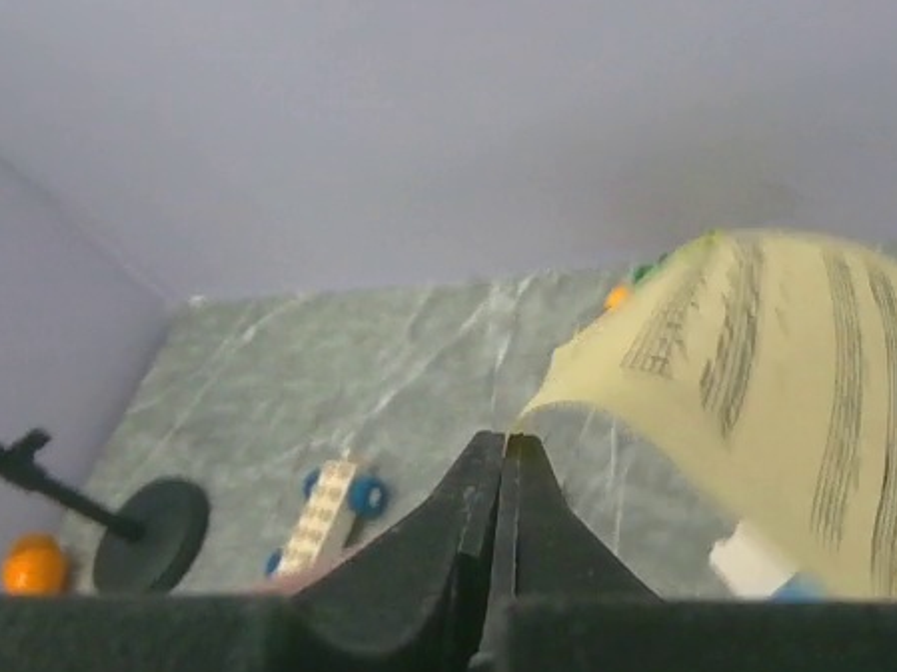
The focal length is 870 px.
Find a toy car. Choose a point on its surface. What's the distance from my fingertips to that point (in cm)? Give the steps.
Where the fingertips would meet: pixel (505, 453), depth ~ 14.9 cm
Toy car: pixel (344, 489), depth ~ 60.9 cm
Ahead = object depth - fingertip depth = 60.9 - 14.9 = 46.0 cm
Right of the fingertips ~ -13.1 cm
Down from the fingertips ~ 8.3 cm
Total distance = sqrt(ahead**2 + right**2 + down**2) = sqrt(46.0**2 + (-13.1)**2 + 8.3**2) = 48.5 cm
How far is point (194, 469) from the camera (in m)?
0.756
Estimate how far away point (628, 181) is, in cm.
57.2
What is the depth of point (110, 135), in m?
0.720
